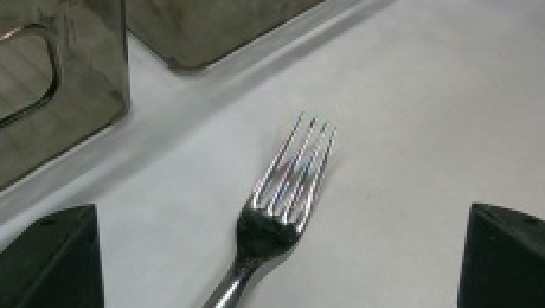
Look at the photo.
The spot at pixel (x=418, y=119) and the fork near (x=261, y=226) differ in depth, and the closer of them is the fork near (x=261, y=226).
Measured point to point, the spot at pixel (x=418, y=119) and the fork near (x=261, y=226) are 99 mm apart.
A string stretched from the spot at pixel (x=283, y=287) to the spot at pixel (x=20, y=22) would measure 118 mm.
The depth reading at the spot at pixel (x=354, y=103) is 244 mm.
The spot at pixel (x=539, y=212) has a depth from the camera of 219 mm.
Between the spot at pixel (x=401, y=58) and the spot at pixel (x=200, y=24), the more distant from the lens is the spot at pixel (x=401, y=58).
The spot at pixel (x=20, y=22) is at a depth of 148 mm.
